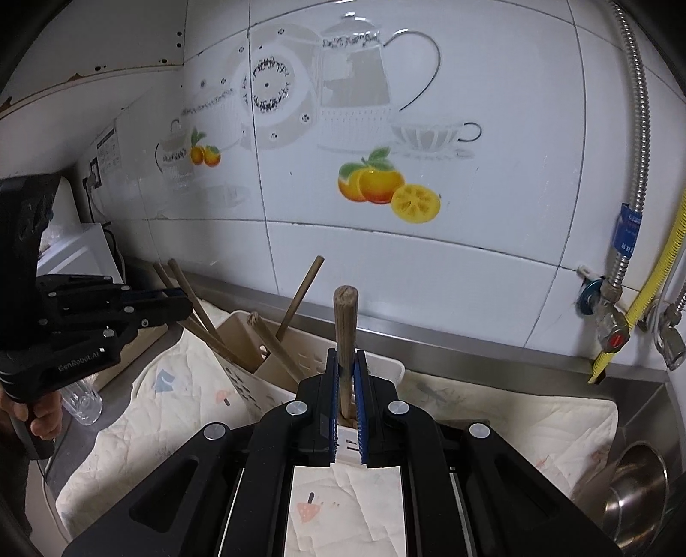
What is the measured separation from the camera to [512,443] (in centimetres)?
24.9

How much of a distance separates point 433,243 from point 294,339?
168mm

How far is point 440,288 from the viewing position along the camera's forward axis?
0.26 meters

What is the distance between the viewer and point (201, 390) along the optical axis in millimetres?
348

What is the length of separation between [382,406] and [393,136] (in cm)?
21.3

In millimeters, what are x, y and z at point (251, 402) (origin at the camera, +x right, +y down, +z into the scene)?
(-110, 135, 286)

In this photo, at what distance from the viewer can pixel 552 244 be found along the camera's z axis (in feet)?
0.61

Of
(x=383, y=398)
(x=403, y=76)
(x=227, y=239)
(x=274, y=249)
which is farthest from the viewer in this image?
(x=227, y=239)

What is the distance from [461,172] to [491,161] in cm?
3.0

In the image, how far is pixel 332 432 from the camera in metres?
0.07

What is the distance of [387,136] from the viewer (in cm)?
20.2

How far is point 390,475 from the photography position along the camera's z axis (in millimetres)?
248

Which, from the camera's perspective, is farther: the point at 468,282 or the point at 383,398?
the point at 468,282

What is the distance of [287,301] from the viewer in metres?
0.35

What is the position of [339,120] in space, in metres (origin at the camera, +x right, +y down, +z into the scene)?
(-0.003, -0.158, 0.208)

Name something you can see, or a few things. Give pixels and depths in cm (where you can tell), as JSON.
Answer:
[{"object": "clear glass", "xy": [82, 403]}, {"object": "white slotted utensil basket", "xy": [240, 339], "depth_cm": 29.0}, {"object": "steel bowl", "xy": [639, 484]}, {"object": "cloth", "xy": [515, 411], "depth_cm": 25.5}, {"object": "thicker wooden stick", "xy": [345, 317]}]

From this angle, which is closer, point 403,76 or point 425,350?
point 403,76

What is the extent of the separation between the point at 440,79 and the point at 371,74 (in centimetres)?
5.9
